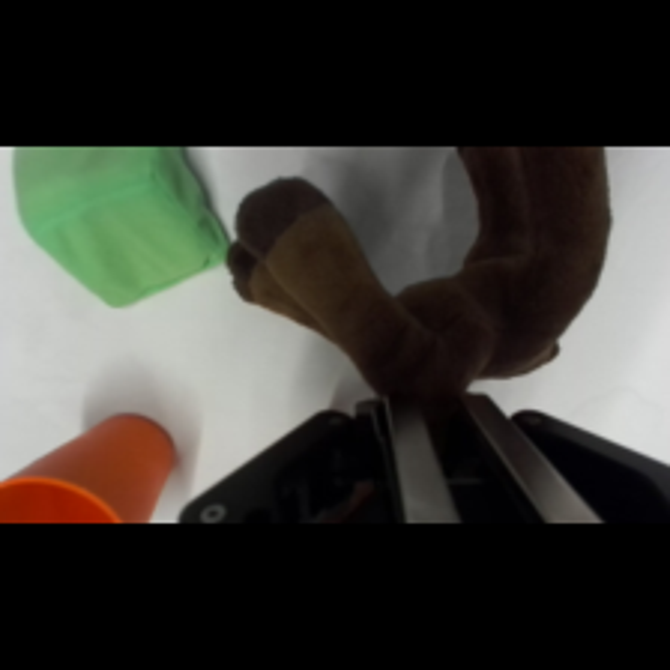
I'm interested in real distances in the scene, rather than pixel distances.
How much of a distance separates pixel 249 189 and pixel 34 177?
0.311ft

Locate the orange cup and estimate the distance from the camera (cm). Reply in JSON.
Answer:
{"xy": [82, 471], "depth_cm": 18.0}

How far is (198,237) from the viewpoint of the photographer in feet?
0.611

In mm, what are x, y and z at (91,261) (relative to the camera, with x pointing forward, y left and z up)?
(183, 124, 39)

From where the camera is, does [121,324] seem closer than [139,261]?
No

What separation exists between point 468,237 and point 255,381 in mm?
156

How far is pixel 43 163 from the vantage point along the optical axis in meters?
0.159

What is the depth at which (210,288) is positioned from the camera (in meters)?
0.215

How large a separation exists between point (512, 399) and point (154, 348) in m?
0.234

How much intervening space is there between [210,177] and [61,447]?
0.559ft

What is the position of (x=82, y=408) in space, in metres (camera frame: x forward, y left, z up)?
(0.235, 0.165, -0.045)

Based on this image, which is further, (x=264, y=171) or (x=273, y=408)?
(x=273, y=408)

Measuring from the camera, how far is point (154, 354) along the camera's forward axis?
0.226 m

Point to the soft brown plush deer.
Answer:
(435, 285)

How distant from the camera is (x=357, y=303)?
0.381ft

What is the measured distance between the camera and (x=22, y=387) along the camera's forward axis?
230mm

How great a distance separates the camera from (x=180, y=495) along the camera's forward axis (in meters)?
0.256

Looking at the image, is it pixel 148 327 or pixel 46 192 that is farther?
pixel 148 327

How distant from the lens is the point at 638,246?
0.216 m
